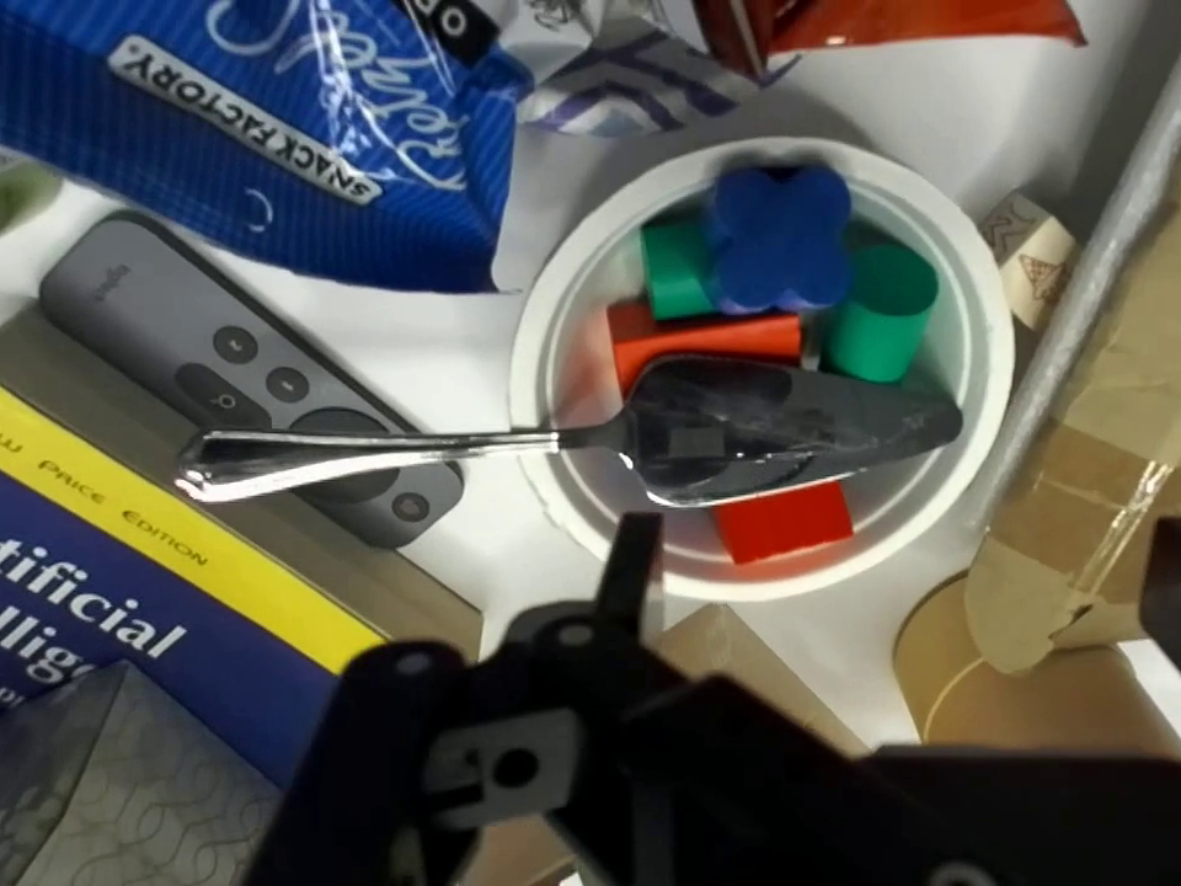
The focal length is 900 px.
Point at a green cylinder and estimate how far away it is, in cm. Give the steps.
Position in the image: (886, 311)
Edge pixels: (862, 378), (904, 246)
Apparent size = √((904 − 862)² + (378 − 246)²) = 139 px
Real size ≈ 4.2 cm
Distance from the camera = focal length × real size ÷ apparent size = 900 × 4.2 ÷ 139 = 27.2 cm
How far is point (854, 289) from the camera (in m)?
0.267
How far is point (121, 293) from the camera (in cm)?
27.9
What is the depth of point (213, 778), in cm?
31.8
